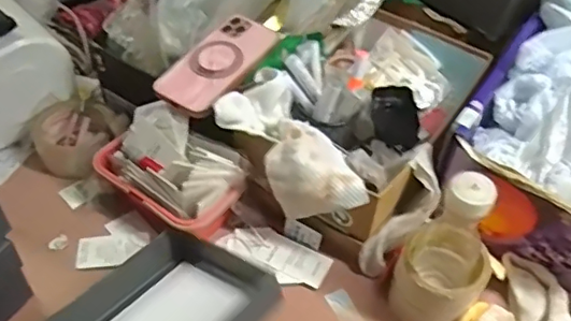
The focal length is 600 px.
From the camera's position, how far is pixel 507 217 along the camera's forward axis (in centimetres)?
63.1

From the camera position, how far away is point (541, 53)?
0.657 metres

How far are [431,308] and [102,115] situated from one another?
46.5cm

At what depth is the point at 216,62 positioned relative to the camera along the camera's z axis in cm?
69.4

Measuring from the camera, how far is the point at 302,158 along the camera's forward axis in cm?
61.3

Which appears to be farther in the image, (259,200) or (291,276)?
(259,200)

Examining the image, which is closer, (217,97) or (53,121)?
(217,97)

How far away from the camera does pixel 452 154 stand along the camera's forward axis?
2.004 ft

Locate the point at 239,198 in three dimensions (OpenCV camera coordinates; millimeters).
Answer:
(-51, 44, 673)

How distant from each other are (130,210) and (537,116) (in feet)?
1.527

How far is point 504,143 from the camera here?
62.2 centimetres

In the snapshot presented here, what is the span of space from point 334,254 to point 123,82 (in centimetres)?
35.1

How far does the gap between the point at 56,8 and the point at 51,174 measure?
30.5cm

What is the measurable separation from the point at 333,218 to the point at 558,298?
24.6 centimetres

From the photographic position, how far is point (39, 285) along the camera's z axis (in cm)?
64.4

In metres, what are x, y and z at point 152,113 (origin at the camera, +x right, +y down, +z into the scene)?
(-0.152, -0.051, 0.703)

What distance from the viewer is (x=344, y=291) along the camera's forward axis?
645 millimetres

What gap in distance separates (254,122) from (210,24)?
0.136 metres

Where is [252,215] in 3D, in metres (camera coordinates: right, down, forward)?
(-0.038, 0.064, 0.685)

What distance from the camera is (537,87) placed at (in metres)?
0.659
